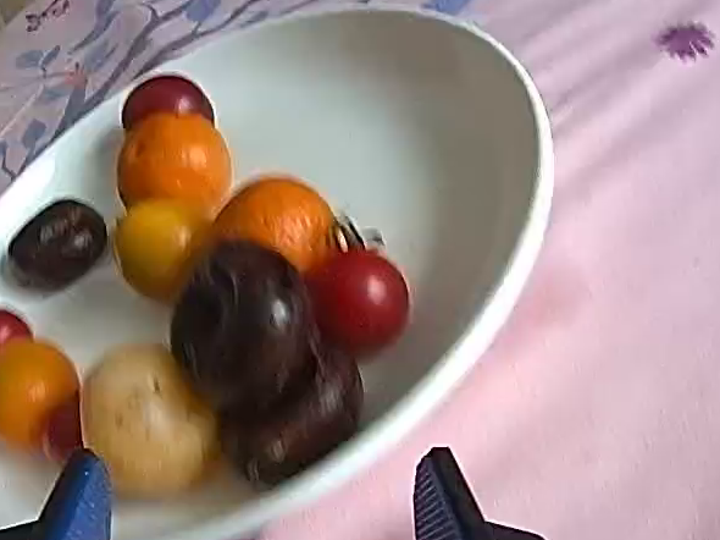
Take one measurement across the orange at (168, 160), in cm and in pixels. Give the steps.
Physical span ≈ 4.5 cm
Edges: (118, 157), (231, 165)
Span in pixels = √((231 − 118)² + (165 − 157)²) = 113 px
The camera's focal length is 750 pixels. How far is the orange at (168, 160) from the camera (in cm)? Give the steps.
Distance from the camera = focal length × physical span / span in pixels = 750 × 4.5 / 113 = 29.9 cm
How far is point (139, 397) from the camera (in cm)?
19.6
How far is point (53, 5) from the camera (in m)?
0.683
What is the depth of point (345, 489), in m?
0.200
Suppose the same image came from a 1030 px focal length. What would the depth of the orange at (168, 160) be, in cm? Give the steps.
Distance from the camera = focal length × physical span / span in pixels = 1030 × 4.5 / 113 = 41.0 cm
